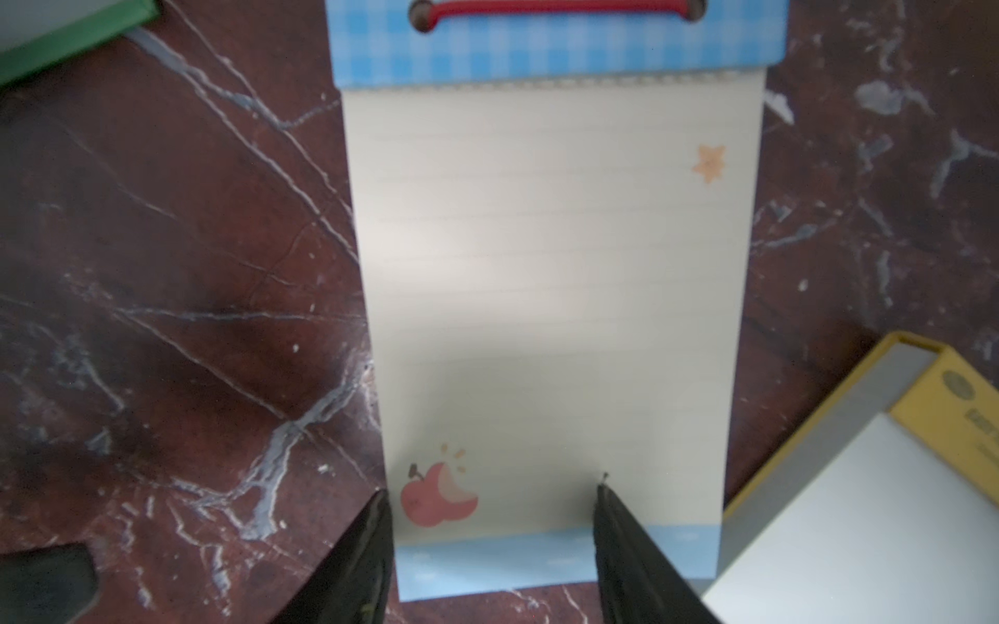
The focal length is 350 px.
Reaching the pale top page at <553, 219> means the fingers travel one centimetre right, seven centimetres up and two centimetres forward.
